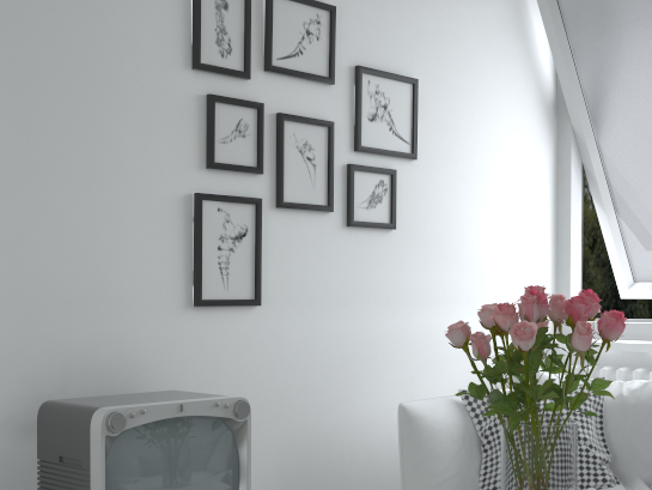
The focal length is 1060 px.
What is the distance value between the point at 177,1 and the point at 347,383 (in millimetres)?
1243

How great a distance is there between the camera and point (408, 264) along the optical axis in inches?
139

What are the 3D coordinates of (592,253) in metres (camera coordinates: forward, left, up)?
(8.82, -2.23, -0.07)

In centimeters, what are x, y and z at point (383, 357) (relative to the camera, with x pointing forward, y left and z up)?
(342, -19, -37)

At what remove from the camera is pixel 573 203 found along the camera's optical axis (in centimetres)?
414

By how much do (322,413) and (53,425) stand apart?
1.07 meters

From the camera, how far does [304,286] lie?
3.18 meters

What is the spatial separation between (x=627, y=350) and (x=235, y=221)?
1557 mm

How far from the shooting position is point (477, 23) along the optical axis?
3.83 m

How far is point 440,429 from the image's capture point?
3167 mm

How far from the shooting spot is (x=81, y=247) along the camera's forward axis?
2.65 metres

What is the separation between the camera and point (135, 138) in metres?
2.77

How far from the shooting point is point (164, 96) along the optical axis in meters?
2.84

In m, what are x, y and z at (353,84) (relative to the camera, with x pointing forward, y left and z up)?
(3.36, -0.09, 0.50)

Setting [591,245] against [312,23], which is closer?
[312,23]

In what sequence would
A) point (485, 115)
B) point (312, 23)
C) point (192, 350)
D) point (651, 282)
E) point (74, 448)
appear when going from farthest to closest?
point (651, 282), point (485, 115), point (312, 23), point (192, 350), point (74, 448)

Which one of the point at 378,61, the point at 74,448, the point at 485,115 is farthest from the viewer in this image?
the point at 485,115

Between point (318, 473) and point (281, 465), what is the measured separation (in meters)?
0.16

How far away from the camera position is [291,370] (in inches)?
123

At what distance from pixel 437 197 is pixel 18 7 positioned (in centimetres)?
159

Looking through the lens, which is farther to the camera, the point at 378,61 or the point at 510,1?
the point at 510,1

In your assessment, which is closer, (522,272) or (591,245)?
(522,272)

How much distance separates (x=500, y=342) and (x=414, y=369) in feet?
1.63
